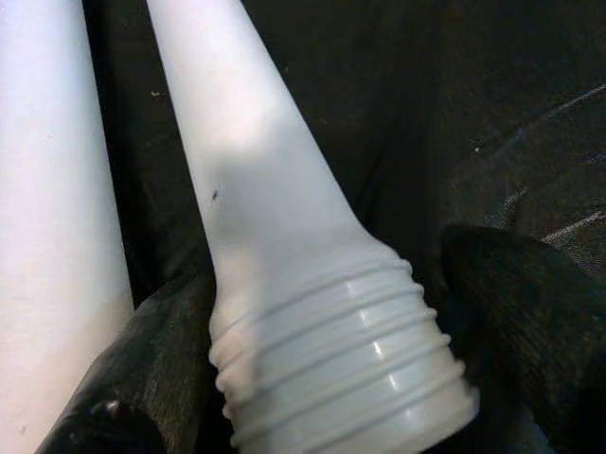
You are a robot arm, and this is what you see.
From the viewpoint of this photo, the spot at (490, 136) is 0.112 meters away.
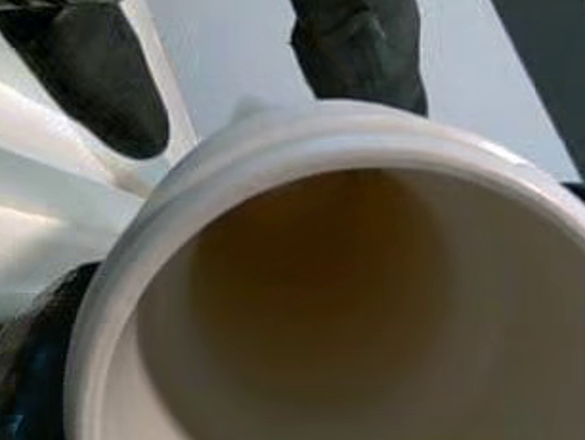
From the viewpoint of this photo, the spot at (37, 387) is 0.069 meters away.
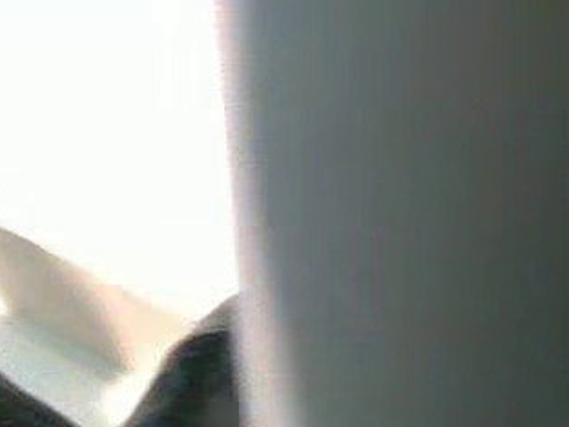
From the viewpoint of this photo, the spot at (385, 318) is 0.054 meters away.
